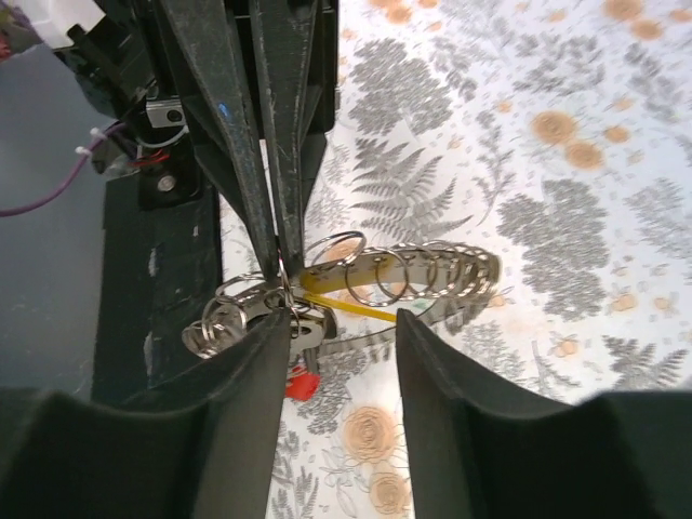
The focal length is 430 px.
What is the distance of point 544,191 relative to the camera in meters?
0.377

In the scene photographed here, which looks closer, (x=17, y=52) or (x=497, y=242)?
(x=497, y=242)

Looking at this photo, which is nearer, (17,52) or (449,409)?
(449,409)

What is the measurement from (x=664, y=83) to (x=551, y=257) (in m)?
0.221

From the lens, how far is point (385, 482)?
0.991ft

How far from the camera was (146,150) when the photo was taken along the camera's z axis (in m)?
0.469

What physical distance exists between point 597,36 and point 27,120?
2.261 feet

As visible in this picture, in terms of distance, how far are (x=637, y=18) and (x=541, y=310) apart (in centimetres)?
35.0

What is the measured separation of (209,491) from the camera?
6.8cm

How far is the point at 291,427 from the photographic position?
329mm

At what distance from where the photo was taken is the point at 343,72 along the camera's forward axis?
1.579ft

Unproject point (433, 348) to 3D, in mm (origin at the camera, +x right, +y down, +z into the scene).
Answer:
(21, 21, 104)

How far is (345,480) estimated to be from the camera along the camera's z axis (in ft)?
1.006

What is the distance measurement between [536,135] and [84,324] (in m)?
0.467

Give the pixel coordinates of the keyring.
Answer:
(433,271)

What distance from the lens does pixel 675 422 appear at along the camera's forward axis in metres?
0.032

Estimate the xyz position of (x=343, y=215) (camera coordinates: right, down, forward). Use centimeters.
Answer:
(-0.3, -4.6, 40.1)

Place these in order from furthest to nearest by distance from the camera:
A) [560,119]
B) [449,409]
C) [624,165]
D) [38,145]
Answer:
[38,145] > [560,119] > [624,165] > [449,409]
